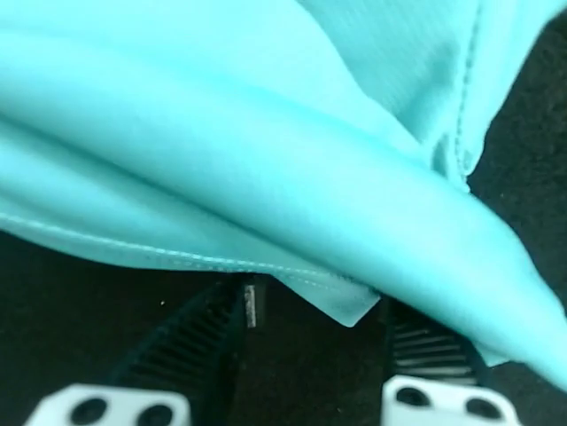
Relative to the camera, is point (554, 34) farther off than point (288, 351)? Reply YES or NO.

NO

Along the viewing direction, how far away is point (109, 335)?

15 centimeters

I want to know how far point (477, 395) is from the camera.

7 centimeters

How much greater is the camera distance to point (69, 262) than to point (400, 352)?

4 centimeters

